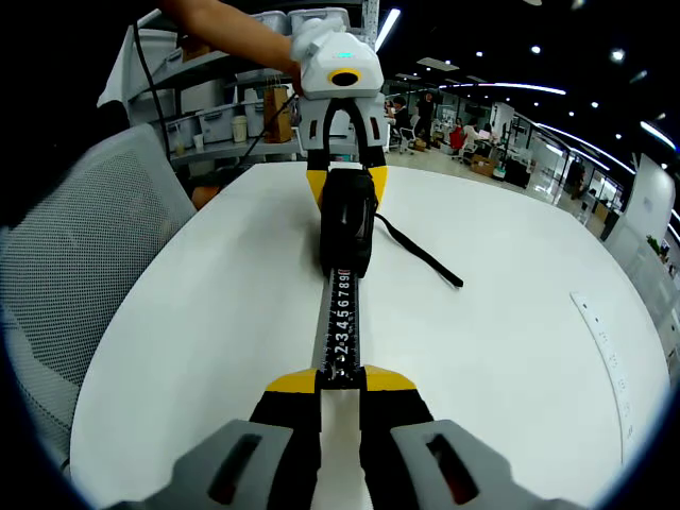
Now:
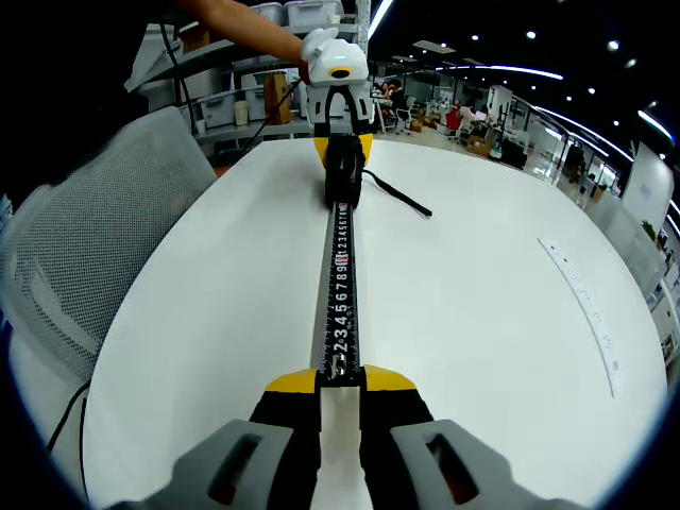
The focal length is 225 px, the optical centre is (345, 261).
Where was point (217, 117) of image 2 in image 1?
[215, 132]
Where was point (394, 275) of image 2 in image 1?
hidden
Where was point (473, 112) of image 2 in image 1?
[476, 130]
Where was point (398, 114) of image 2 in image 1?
[402, 133]
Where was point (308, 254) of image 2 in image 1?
[296, 353]
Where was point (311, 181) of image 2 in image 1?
[306, 223]
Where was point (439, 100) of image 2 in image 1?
[442, 119]
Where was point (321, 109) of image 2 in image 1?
[318, 131]
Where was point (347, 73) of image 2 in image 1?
[355, 79]
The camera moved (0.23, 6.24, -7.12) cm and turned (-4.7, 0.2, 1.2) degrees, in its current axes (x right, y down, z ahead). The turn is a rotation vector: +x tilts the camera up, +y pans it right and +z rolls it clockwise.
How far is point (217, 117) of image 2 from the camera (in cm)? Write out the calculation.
In image 1: (215, 132)
Lens distortion: too large to triangulate
Depth ≈ 104.0 cm
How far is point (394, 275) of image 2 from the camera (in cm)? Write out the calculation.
In image 1: hidden, so can't triangulate
Depth ≈ 21.2 cm
